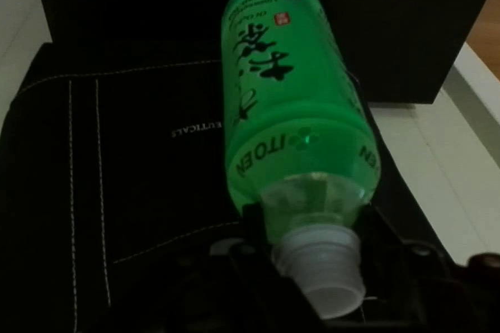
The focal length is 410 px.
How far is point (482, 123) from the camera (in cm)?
64.7
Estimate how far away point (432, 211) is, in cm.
54.2
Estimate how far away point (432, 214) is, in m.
0.538
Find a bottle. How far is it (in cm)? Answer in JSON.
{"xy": [303, 169], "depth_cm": 15.6}
